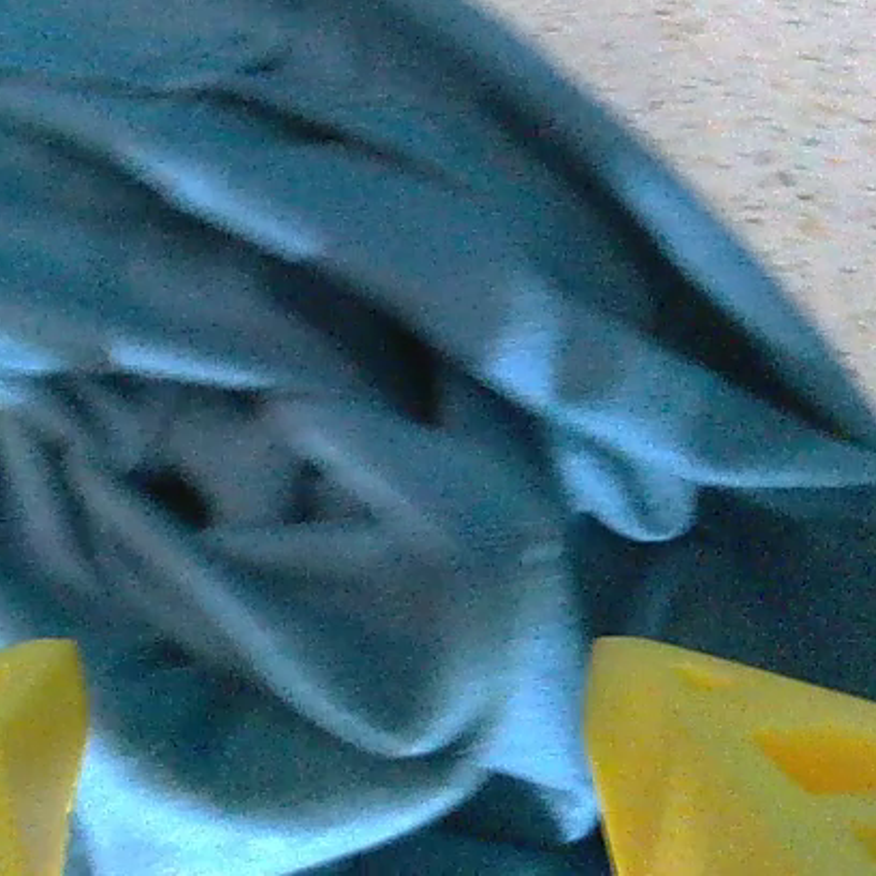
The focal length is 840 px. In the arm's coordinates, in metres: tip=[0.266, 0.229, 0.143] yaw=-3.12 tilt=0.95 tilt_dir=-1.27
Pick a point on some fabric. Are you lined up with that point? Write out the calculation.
Fabric: at (305, 574)
Spot straight below the gripper: (401, 695)
Error right in the image ≈ -0.013 m
Error up in the image ≈ 0.017 m
Image right, in the arm's axes = (cos(yaw), sin(yaw)) = (cos(-3.12), sin(-3.12)) = (-1.000, -0.022)
Image up, in the arm's axes = (-sin(yaw), cos(yaw)) = (0.022, -1.000)
Move = error right × image right + error up × image up = -0.013 × (-1.000, -0.022) + 0.017 × (0.022, -1.000) = (0.013, -0.017) m
New position = tip + move = (0.266, 0.229) + (0.013, -0.017) = (0.279, 0.212) m
Distance to move = √(0.013² + (-0.017)²) = 0.021 m
Lined up (within 0.02 m)? 0.021 ≥ 0.02, so no
